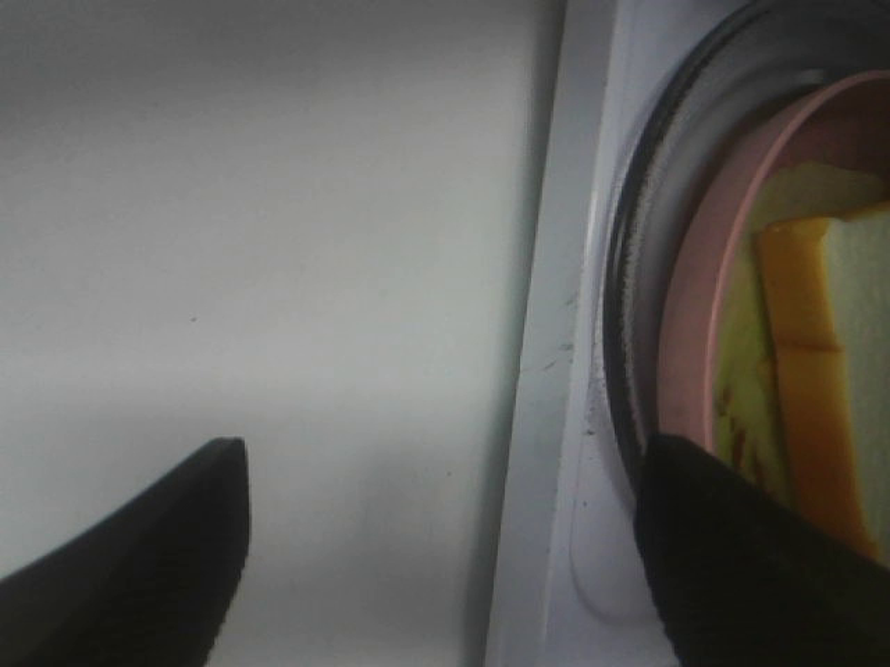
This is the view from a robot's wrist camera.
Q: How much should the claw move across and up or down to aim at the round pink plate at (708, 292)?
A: The in-plane displacement between the gripper axis and the round pink plate at (708, 292) amounts to 0.080 meters to the right and 0.003 meters up.
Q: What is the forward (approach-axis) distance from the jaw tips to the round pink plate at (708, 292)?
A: The forward distance from the fingertips along the gripper's axis to the round pink plate at (708, 292) is 0.093 meters.
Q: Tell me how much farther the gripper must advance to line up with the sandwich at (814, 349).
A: Along the tool axis, the sandwich at (814, 349) sits beyond the tool tip by 0.091 meters.
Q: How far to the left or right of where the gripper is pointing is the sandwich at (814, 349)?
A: For the fingers to line up with the sandwich at (814, 349), the hand should shift 0.114 meters to the right.
